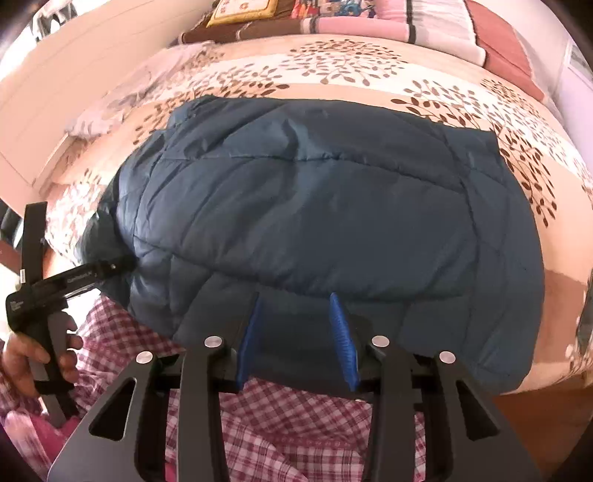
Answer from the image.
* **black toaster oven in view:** No
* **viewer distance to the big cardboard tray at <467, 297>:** Big cardboard tray not visible
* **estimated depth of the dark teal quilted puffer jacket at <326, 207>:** 0.187 m
